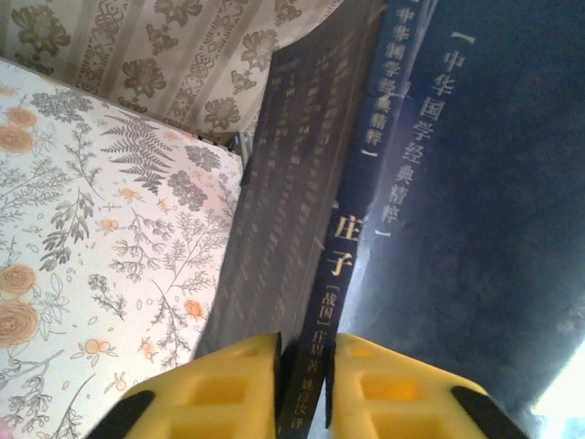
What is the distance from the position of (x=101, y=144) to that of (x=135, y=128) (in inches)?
2.84

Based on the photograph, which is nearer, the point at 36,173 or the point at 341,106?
the point at 341,106

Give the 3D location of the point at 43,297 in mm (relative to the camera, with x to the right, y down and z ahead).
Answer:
(-223, 69, 312)

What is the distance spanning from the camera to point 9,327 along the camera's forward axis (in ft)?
0.93

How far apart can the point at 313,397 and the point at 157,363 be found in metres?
0.30

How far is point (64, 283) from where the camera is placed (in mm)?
329

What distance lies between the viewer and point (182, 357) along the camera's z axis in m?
0.35

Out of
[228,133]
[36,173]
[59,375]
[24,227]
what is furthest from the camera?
[228,133]

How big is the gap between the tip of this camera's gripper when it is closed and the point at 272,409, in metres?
0.03

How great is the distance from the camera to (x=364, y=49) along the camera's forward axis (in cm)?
7.6

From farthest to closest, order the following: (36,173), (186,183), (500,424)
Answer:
(186,183) > (36,173) > (500,424)

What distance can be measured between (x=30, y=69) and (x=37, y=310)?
41.9 cm

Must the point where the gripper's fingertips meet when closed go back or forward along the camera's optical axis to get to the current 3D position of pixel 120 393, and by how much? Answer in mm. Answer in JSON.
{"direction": "forward", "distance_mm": 208}

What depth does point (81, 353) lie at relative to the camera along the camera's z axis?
30.3cm

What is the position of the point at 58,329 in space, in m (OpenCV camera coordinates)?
(-0.204, 0.095, 0.304)

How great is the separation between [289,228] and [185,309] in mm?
321

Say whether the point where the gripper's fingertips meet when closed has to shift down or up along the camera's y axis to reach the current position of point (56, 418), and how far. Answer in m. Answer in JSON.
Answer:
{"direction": "down", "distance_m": 0.116}

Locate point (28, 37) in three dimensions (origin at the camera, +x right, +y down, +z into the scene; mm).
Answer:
(-379, -258, 501)

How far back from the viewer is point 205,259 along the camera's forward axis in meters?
0.45

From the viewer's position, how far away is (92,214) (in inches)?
15.43

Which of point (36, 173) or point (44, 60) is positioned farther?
point (44, 60)

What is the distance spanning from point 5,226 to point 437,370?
398 mm

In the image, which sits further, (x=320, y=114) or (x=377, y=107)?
(x=320, y=114)

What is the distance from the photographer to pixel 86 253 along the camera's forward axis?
0.36m

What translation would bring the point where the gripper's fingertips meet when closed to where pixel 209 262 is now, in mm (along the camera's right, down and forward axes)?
(-110, 19, 354)

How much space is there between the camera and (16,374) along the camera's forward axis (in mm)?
270

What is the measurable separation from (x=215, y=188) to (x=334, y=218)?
0.49m
